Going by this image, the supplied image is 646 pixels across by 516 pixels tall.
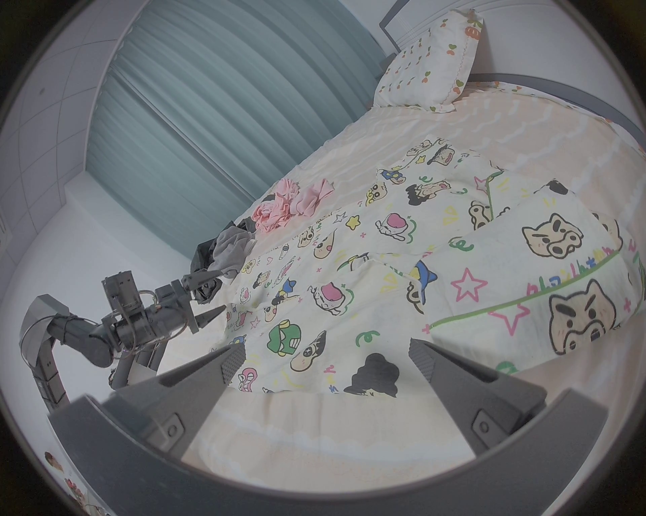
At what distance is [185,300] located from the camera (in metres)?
0.236

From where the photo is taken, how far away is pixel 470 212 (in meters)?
0.144

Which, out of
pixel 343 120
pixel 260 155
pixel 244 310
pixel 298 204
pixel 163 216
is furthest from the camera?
pixel 163 216

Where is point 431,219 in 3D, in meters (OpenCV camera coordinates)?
(0.127, -0.045, 0.180)

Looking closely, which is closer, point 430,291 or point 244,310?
point 430,291

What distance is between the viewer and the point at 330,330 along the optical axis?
0.519ft

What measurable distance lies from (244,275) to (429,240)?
1.389 ft

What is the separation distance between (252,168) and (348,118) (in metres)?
0.934

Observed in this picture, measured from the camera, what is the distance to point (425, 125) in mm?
312

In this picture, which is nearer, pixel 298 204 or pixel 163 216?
pixel 298 204

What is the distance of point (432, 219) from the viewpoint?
7.08 inches

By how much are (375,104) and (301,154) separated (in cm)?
77.9

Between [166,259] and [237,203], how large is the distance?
5.071 feet

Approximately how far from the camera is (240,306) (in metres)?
0.359

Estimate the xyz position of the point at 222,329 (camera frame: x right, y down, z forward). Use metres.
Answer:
(-0.244, 0.174, 0.370)

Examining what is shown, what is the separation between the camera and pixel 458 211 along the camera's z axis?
15.8 centimetres

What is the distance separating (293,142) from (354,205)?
1.347m

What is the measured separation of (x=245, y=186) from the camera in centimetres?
154.5

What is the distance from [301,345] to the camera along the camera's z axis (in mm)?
186

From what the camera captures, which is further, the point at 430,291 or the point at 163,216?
the point at 163,216

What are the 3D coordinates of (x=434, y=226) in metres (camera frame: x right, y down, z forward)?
(0.126, -0.036, 0.174)

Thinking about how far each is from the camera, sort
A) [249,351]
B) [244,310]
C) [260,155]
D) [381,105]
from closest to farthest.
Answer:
1. [249,351]
2. [244,310]
3. [381,105]
4. [260,155]

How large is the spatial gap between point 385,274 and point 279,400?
185mm
